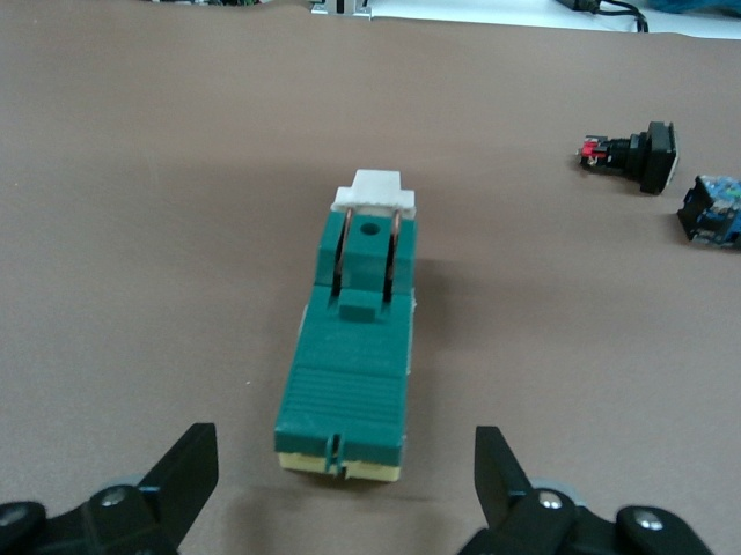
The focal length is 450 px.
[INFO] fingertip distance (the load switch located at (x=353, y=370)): 3.0 centimetres
